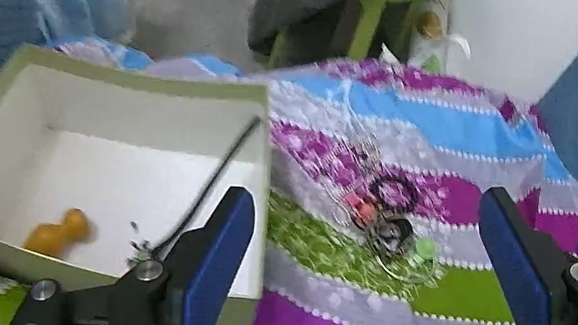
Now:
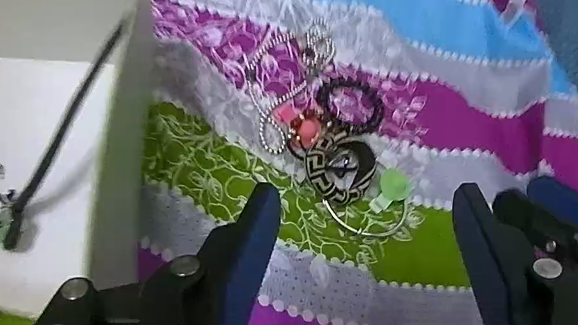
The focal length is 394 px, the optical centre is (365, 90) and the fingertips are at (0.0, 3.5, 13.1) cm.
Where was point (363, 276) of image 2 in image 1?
[404, 307]
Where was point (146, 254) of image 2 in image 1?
[267, 291]
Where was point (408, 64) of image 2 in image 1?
[435, 164]
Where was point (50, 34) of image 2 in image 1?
[181, 135]
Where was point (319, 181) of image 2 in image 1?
[375, 244]
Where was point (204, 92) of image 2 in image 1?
[295, 183]
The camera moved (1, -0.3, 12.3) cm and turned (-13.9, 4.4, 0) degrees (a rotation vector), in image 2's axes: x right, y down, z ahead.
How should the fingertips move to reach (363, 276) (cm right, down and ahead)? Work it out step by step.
Same point in image 1: (404, 307)
Lens distortion: too large to triangulate
Depth ≈ 21.5 cm
Right of the camera ≈ -0.1 cm
Down from the camera ≈ 11.0 cm
From the fingertips = (right, down, depth) - fingertips = (-0.1, 11.0, 21.5) - (0.0, 3.5, 13.1) = (-0.1, 7.5, 8.4) cm
Between the fingers? no
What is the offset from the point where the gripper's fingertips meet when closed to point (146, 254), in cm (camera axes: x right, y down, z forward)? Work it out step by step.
Same point in image 1: (267, 291)
Lens distortion: too large to triangulate
Depth ≈ 17.6 cm
Right of the camera ≈ -11.9 cm
Down from the camera ≈ 8.9 cm
From the fingertips = (right, down, depth) - fingertips = (-11.9, 8.9, 17.6) - (0.0, 3.5, 13.1) = (-11.9, 5.4, 4.5) cm
Between the fingers? no
